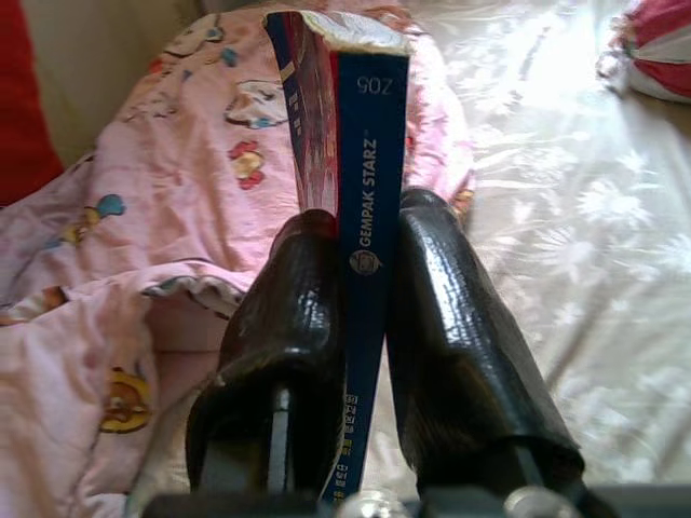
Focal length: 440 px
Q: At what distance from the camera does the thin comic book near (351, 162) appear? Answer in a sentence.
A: The distance between the camera and the thin comic book near (351, 162) comes out to 66 mm.
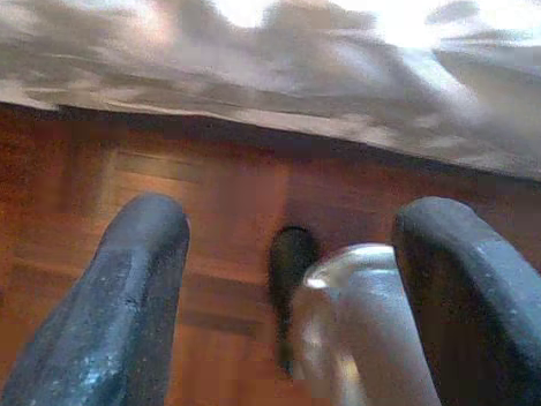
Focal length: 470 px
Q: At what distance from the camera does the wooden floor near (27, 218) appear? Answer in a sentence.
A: The distance between the camera and the wooden floor near (27, 218) comes out to 660 mm.
